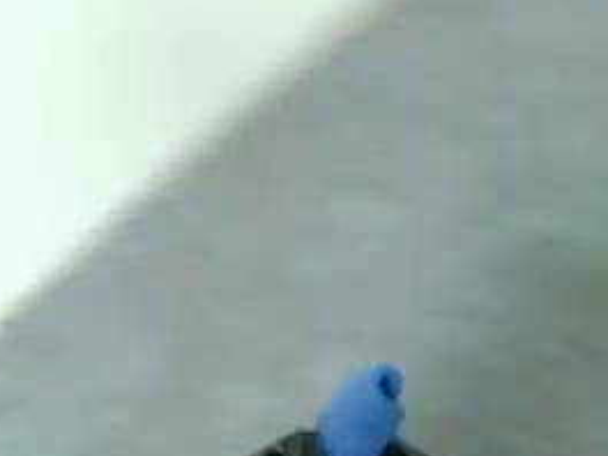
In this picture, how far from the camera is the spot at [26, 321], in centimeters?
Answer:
About 51.9 centimeters.
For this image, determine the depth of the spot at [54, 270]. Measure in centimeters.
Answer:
About 53.0 centimeters.
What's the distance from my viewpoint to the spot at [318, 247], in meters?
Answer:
About 0.471 meters.
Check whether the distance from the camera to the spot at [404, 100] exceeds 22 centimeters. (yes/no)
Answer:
Yes.
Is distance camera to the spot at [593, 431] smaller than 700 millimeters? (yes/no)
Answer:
Yes.
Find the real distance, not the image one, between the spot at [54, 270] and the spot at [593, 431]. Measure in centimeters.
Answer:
About 28.3 centimeters.
